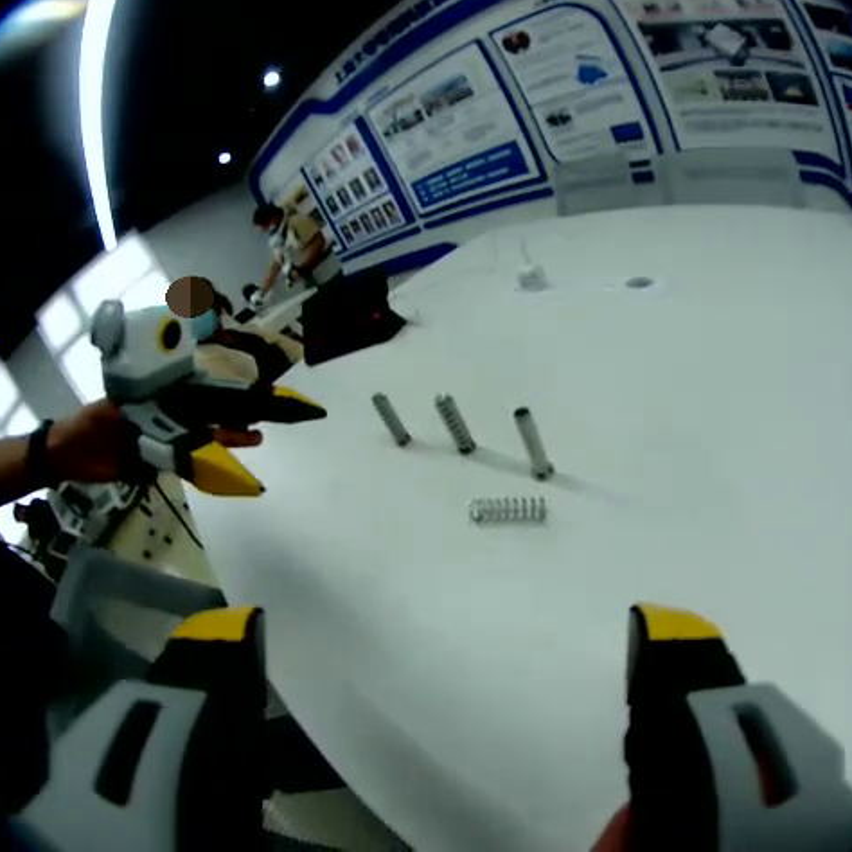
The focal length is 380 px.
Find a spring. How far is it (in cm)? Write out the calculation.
Location: (523, 509)
Opposite edges: (469, 511), (545, 509)
Span in pixels = √((545 - 469)² + (511 - 509)²) = 76 px
Physical span ≈ 5.3 cm
Distance = focal length × physical span / span in pixels = 380 × 5.3 / 76 = 26.5 cm
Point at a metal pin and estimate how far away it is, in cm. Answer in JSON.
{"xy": [540, 464], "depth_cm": 26.0}
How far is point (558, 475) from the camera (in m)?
0.262
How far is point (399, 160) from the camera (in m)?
2.303
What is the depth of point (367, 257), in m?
3.377
